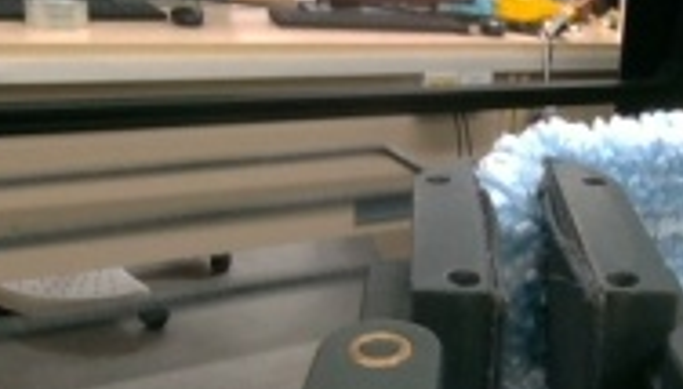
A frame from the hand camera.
pixel column 30, row 38 range from camera: 1.31m
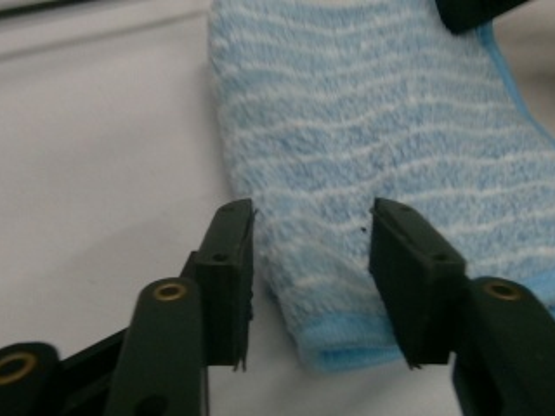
pixel column 89, row 283 range from camera: 0.12m
